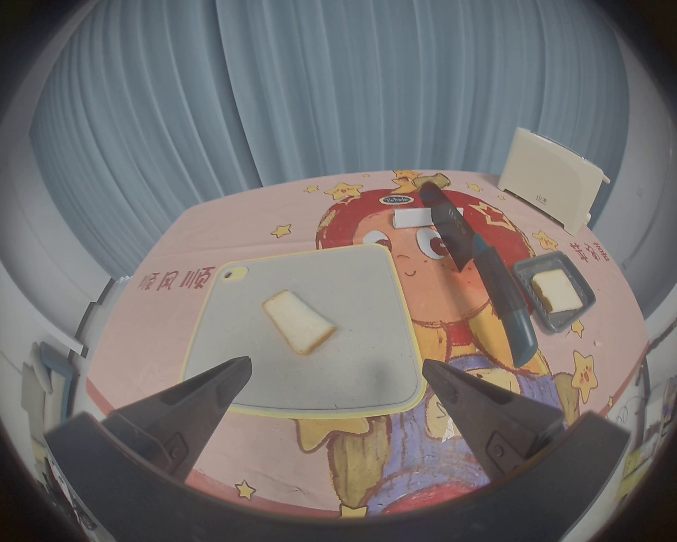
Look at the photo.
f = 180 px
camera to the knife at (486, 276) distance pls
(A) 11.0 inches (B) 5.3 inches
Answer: (B) 5.3 inches
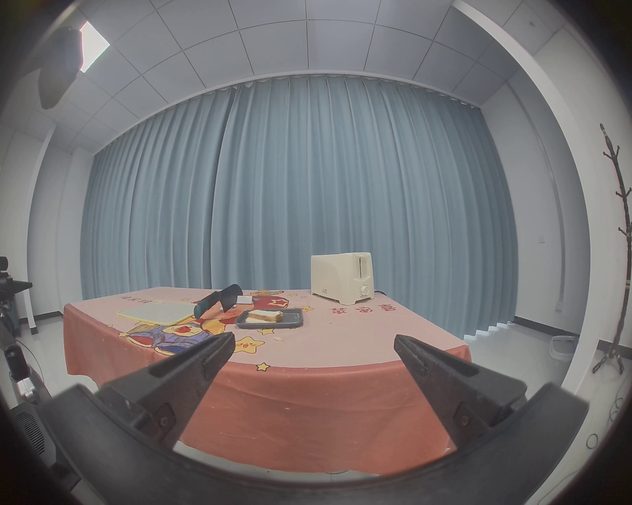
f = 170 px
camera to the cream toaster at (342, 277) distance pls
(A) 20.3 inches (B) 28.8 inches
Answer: (A) 20.3 inches
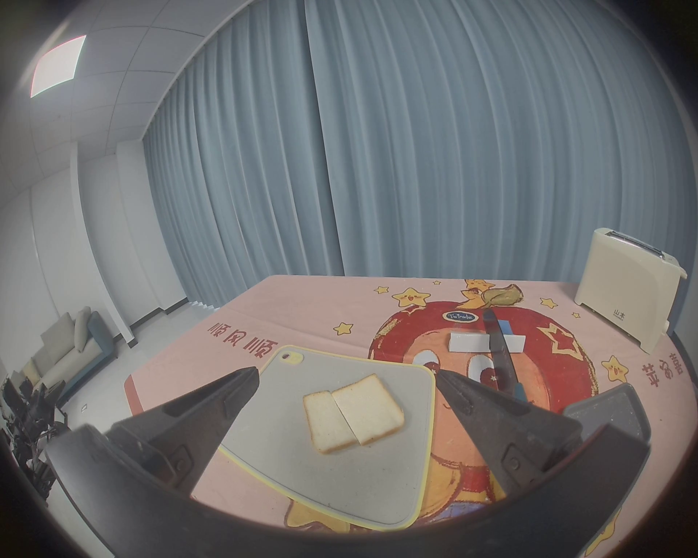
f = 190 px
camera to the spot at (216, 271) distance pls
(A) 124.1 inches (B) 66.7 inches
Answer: (B) 66.7 inches
